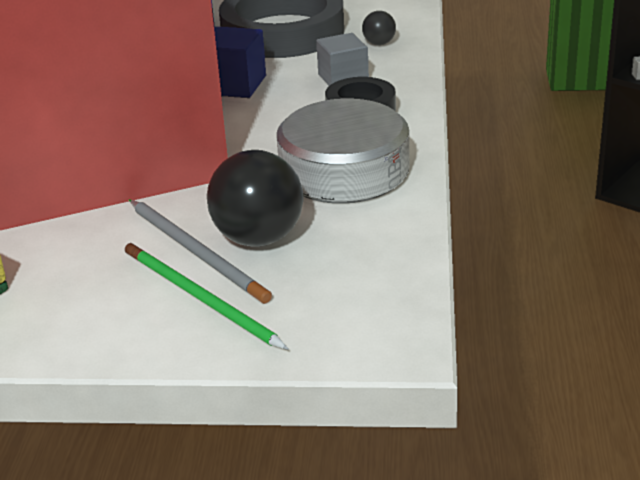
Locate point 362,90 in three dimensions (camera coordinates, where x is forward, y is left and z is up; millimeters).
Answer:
(819, -31, 108)

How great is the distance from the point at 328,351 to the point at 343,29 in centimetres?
41.6

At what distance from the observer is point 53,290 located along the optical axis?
2.128ft

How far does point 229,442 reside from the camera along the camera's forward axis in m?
1.77

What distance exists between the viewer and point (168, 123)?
710 mm

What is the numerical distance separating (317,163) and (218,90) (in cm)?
7.9

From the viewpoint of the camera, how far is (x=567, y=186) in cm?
236.4

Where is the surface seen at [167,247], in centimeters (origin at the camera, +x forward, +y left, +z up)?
(68.0, 9.1, -0.4)

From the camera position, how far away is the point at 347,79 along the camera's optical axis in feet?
2.69

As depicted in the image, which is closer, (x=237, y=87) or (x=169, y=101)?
(x=169, y=101)

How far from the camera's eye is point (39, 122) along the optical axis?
2.228 feet

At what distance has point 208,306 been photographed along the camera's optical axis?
2.061 ft

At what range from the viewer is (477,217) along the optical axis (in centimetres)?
228.0

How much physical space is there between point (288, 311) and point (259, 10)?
0.42 meters

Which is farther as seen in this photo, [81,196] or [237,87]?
[237,87]

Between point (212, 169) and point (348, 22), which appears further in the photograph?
point (348, 22)

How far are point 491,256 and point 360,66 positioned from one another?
4.454 feet
